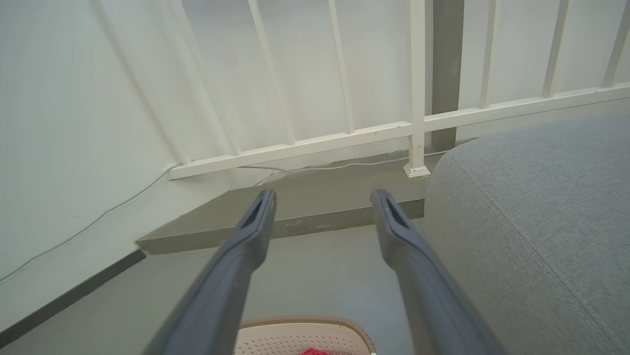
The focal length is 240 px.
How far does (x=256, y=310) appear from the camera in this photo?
1.860 ft

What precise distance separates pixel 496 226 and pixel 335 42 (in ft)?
1.741

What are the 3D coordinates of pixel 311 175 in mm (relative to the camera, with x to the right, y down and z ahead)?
(-10, -4, 900)

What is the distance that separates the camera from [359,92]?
882 mm

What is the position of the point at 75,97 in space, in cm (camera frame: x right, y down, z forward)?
(-62.5, -20.7, 60.6)

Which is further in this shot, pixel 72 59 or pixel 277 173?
pixel 277 173

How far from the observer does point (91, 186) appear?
2.204ft

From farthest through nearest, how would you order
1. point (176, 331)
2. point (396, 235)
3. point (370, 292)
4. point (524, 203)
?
1. point (370, 292)
2. point (524, 203)
3. point (396, 235)
4. point (176, 331)

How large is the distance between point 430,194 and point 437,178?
0.045 metres

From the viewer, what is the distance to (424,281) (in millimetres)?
68

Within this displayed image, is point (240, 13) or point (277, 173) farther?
point (277, 173)

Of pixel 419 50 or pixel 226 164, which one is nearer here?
pixel 419 50

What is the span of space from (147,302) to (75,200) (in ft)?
1.153

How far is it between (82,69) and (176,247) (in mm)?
570

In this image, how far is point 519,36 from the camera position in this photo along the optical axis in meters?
0.605

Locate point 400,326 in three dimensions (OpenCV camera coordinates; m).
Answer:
(0.169, 0.292, 0.466)

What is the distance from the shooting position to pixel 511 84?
2.174 ft

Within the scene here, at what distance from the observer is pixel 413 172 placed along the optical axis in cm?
74.9

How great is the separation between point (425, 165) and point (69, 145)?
3.396 ft

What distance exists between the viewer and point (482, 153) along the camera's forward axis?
356mm

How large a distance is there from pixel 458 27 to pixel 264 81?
2.089ft

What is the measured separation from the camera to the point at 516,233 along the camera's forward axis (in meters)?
0.248

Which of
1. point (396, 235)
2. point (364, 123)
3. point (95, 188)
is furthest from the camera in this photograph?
point (364, 123)
